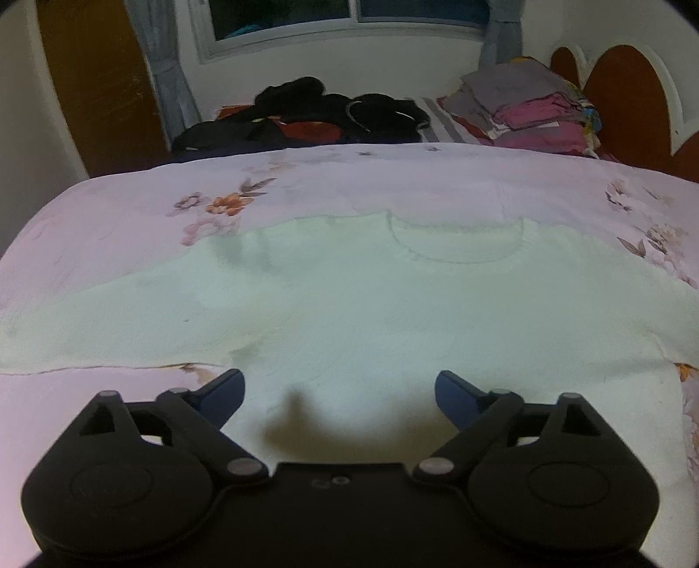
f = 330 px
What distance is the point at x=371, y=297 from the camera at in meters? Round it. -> About 0.3 m.
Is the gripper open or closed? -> The gripper is open.
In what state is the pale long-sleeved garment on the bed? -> Spread out flat
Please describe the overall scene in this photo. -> A pale long-sleeved garment lies on a bed covered with a pink floral sheet. Behind it are a heap of dark clothing and a stack of folded fabrics, with a window and curtains at the back of the room. A dark gripper with two fingers occupies the foreground.
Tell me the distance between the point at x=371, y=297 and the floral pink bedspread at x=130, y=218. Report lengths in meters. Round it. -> About 0.4 m.
